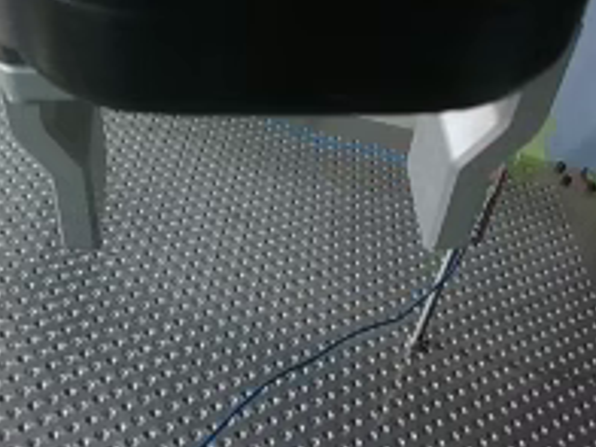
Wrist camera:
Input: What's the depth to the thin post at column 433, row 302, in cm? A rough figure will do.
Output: 74 cm.
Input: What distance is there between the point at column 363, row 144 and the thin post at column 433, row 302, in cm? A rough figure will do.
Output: 34 cm.
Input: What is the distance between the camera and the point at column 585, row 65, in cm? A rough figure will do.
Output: 136 cm.
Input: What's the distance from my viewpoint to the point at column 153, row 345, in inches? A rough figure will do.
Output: 27 in.
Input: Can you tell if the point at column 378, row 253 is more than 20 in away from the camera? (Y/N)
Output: Y.
